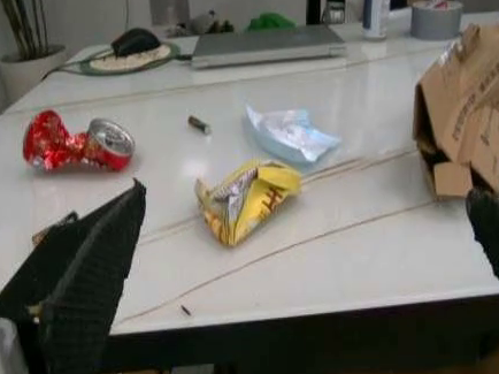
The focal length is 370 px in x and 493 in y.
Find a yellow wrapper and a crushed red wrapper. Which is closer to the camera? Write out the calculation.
Yellow wrapper: pixel (246, 198), depth ≈ 33.5 cm
Crushed red wrapper: pixel (79, 140), depth ≈ 44.7 cm
Depths: 33.5 < 44.7
Answer: yellow wrapper
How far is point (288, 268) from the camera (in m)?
0.304
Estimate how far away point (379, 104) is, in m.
0.547
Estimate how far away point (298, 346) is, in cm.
28.2
